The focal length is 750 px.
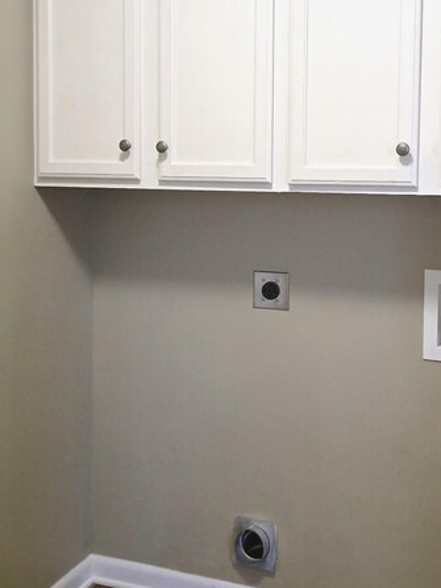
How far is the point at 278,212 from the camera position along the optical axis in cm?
231

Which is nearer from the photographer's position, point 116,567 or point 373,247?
point 373,247

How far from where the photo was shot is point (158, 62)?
2023 mm

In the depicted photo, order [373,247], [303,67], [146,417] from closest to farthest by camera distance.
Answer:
[303,67]
[373,247]
[146,417]

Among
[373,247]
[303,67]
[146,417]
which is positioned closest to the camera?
[303,67]

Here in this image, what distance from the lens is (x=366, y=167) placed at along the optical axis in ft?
6.01

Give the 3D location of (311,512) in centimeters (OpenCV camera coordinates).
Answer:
(29, 68, 242)

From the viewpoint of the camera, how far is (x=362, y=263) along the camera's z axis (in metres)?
2.22

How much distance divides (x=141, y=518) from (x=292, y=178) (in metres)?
1.39

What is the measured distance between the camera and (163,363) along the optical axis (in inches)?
100

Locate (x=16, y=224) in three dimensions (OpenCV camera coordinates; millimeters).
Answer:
(-599, -210, 2238)

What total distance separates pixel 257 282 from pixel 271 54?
758 mm

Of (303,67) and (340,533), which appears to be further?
(340,533)

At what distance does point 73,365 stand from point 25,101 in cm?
88

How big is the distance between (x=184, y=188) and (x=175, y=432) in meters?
0.91

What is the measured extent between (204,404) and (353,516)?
1.91 ft

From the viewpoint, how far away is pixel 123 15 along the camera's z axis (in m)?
2.04

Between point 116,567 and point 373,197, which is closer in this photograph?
point 373,197

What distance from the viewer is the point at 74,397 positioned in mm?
2598

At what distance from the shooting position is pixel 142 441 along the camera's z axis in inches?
104

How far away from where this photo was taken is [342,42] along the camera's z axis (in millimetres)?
1811

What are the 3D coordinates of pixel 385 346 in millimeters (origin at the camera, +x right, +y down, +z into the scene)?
(495, 156, 2239)

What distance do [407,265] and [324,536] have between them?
90cm
